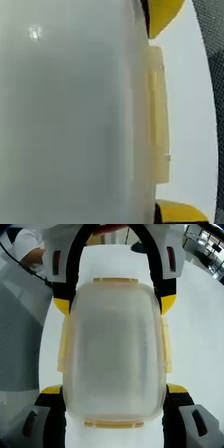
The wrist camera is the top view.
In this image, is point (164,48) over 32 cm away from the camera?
no
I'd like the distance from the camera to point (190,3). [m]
The distance between the lens and point (190,3) is 0.217 m.
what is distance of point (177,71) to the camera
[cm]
The estimated depth of point (177,71) from the camera is 19.5 cm.
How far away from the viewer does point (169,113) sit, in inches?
Along the camera's viewing axis, point (169,113) is 7.3 in out.
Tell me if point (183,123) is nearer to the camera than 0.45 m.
yes
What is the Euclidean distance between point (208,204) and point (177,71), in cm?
Point (208,204) and point (177,71) are 11.3 cm apart.
